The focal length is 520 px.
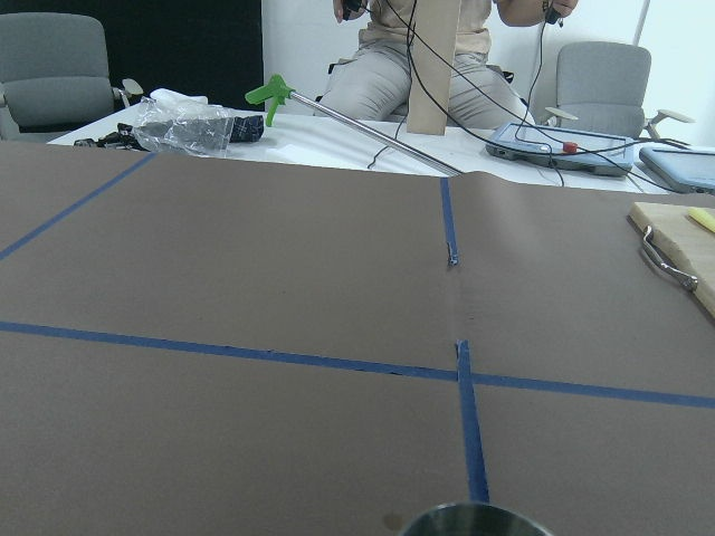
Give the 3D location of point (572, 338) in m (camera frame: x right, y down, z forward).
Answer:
(0.162, 0.052, 0.394)

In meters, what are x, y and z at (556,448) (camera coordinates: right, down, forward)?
(0.115, 0.103, 0.301)

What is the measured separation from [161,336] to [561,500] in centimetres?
27.8

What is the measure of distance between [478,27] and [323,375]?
5.125ft

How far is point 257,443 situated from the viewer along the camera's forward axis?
29.4cm

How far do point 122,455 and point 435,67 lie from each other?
1.118 m

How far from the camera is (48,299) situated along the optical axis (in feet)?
1.338

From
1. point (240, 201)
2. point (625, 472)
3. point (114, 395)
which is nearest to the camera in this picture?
point (625, 472)

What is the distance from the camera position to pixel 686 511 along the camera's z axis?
267 mm

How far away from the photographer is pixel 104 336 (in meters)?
0.371

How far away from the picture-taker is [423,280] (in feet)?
1.507

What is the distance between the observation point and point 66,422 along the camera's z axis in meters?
0.301

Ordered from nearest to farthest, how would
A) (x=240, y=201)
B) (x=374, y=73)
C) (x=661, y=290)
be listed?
(x=661, y=290) → (x=240, y=201) → (x=374, y=73)

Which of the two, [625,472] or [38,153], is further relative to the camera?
[38,153]

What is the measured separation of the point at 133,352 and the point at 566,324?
1.064 feet

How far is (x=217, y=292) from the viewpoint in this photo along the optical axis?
1.404 ft

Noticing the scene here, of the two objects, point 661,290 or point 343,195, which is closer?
point 661,290

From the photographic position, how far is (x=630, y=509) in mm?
267

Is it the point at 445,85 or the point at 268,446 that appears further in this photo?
the point at 445,85

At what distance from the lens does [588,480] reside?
0.282 metres

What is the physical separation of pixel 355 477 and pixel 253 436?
0.213 feet

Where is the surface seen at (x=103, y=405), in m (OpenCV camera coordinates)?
(-0.154, 0.082, 0.314)

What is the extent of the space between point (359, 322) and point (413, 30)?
0.968 metres
